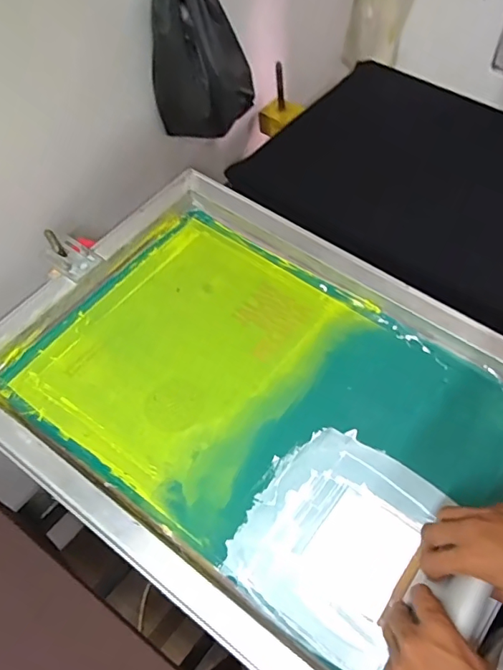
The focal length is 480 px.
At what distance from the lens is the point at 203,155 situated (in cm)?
101.7

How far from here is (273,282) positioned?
689 mm

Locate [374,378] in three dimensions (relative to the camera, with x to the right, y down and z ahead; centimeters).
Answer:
(15.4, 5.7, 58.1)

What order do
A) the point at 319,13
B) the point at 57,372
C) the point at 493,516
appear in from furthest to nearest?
the point at 319,13 > the point at 57,372 > the point at 493,516

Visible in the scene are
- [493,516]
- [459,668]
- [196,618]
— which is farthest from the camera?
[196,618]

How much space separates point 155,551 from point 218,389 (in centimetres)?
20.6

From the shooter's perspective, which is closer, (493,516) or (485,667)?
(485,667)

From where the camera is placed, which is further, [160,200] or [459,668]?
[160,200]

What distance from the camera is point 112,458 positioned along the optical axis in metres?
0.56

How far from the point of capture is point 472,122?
86.2 cm

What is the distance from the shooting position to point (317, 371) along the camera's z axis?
59.4 centimetres

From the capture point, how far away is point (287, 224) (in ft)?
2.35

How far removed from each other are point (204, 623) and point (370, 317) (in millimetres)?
418

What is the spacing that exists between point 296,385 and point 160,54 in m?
0.53

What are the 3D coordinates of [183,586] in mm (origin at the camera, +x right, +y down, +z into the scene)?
(-67, 248, 444)

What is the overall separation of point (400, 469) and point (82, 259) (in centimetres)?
50.3

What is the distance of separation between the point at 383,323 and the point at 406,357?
59 millimetres

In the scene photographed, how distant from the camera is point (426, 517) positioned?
1.549 feet

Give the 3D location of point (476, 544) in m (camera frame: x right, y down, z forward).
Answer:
(0.172, 0.161, 0.327)

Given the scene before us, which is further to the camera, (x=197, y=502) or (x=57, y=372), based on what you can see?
(x=57, y=372)

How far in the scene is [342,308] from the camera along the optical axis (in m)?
0.65

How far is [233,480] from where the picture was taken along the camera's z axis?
0.53 meters

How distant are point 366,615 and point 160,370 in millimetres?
378
